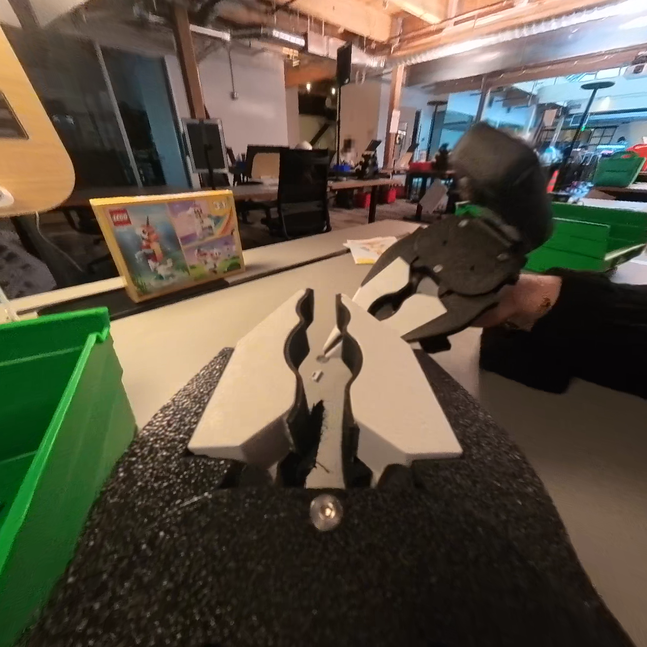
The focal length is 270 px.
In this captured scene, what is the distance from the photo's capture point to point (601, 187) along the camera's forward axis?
294.4 centimetres

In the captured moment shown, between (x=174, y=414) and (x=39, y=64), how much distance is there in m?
6.524

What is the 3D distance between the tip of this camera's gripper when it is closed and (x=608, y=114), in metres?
7.672

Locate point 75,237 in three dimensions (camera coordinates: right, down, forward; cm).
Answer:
(-321.9, -112.2, 352.5)

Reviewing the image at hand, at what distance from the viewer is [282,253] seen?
63.1cm

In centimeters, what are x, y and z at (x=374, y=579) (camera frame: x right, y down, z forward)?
(0.8, 4.0, 4.2)

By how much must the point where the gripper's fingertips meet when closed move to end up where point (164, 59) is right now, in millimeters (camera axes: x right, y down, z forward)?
(-2682, -4448, 4430)

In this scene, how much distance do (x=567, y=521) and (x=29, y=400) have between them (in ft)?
1.192

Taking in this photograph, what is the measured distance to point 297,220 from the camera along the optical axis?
90.33 inches

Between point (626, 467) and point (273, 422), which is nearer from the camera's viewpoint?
point (273, 422)

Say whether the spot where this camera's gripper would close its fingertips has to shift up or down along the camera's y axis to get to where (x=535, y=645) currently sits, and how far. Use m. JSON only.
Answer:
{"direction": "down", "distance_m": 0.059}

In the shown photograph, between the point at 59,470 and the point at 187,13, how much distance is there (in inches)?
239.13

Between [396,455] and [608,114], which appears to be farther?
[608,114]

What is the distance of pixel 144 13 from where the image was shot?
139.70 inches

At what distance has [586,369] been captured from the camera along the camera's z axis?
11.22 inches

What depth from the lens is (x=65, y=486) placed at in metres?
0.113

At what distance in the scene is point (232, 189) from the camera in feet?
8.365

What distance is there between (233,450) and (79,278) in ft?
11.708

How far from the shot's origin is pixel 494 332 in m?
0.334

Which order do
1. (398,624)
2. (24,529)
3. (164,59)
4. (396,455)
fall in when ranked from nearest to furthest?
(398,624) < (396,455) < (24,529) < (164,59)

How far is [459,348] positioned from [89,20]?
6315mm

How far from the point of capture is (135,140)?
486.7cm

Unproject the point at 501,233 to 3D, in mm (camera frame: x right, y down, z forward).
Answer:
(127, -64, 192)

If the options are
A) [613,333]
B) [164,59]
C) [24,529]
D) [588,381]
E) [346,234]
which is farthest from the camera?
[164,59]

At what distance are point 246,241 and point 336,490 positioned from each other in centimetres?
368.6

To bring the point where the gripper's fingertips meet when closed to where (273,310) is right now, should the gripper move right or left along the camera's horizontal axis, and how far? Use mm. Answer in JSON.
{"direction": "left", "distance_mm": 73}

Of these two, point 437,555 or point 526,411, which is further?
point 526,411
